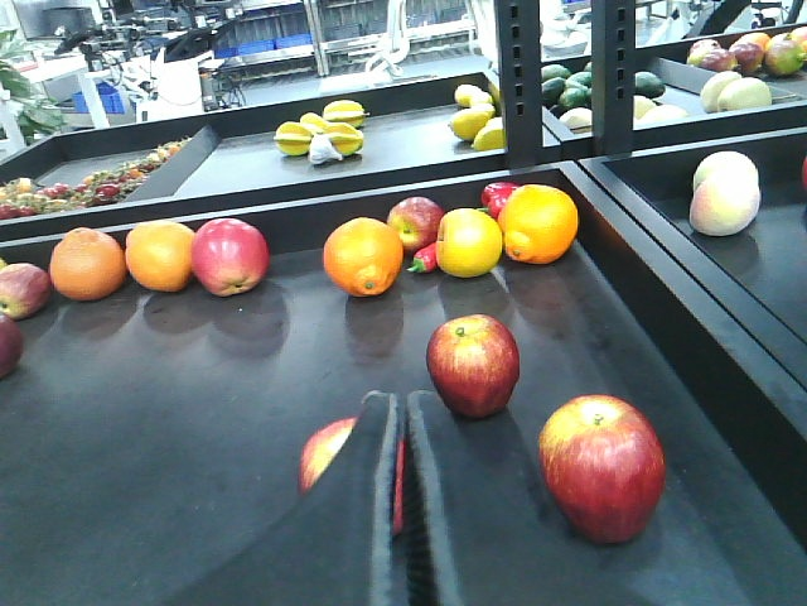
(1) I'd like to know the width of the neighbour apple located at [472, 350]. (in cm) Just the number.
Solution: 7.2
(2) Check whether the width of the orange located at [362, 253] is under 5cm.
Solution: no
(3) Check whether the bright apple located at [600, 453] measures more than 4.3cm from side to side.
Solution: yes
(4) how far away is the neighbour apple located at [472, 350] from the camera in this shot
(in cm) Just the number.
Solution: 48.7
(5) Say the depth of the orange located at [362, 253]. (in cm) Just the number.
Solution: 71.5
